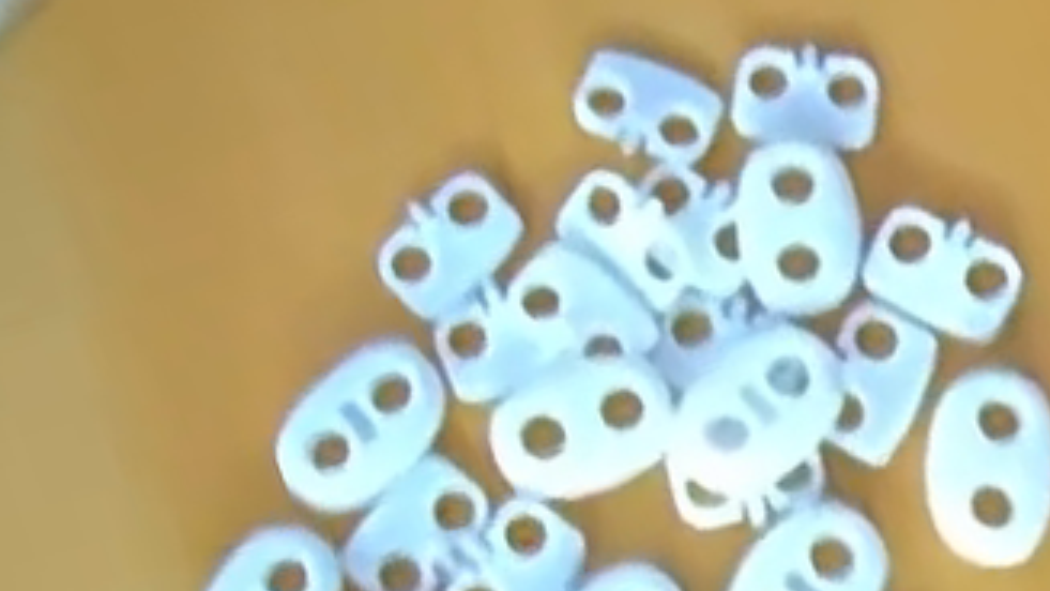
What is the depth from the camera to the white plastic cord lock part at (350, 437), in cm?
23.0
